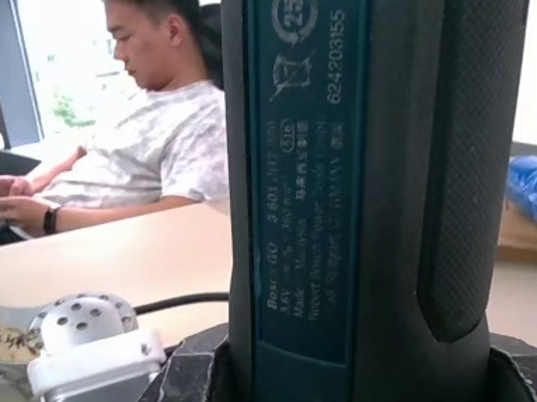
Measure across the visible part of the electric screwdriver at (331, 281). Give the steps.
Actual size ≈ 3.2 cm
Edge pixels: (232, 281), (490, 281)
Apparent size = 490 − 232 = 258 px
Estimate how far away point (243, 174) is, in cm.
6.5
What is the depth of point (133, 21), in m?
1.18
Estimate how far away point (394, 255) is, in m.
0.06
